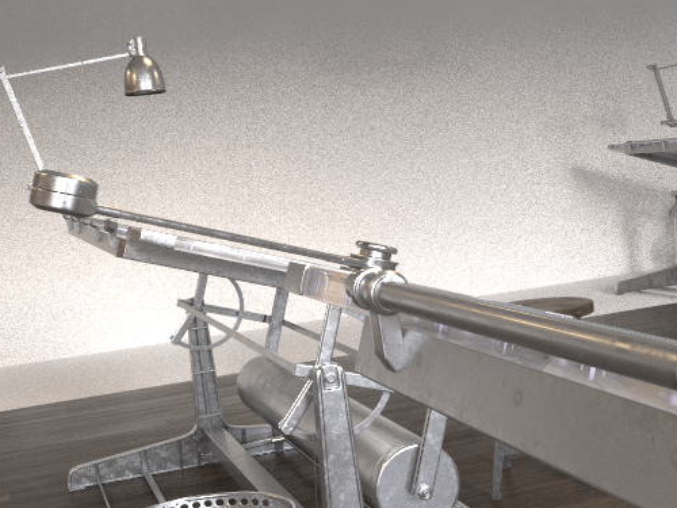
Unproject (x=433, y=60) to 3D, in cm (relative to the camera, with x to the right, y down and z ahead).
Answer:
(62, -126, 782)

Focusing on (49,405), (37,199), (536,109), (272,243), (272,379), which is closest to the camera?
(37,199)

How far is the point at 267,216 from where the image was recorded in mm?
7565

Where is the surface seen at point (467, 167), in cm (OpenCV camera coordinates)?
(86, -57, 792)

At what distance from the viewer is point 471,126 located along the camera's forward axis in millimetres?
7914

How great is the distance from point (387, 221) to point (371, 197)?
0.63 feet

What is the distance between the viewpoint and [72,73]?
721 cm

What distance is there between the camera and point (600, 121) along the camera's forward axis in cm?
817

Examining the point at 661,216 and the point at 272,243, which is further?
the point at 661,216

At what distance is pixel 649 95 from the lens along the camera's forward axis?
826 cm

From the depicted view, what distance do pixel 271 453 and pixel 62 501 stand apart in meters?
0.73

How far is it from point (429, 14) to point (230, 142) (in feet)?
5.12

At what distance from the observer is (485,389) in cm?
61

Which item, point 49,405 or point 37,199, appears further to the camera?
point 49,405

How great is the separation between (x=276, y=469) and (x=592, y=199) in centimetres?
475

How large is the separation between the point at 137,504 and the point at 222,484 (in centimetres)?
28

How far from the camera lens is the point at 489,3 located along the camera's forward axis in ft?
25.9

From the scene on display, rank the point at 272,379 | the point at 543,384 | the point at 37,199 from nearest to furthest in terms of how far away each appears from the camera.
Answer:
the point at 543,384
the point at 37,199
the point at 272,379

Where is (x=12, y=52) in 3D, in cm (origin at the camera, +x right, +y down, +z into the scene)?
(-188, -117, 711)

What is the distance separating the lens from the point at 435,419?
8.48 feet

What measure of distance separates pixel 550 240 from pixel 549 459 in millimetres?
7701

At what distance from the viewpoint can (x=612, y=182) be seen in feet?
26.9
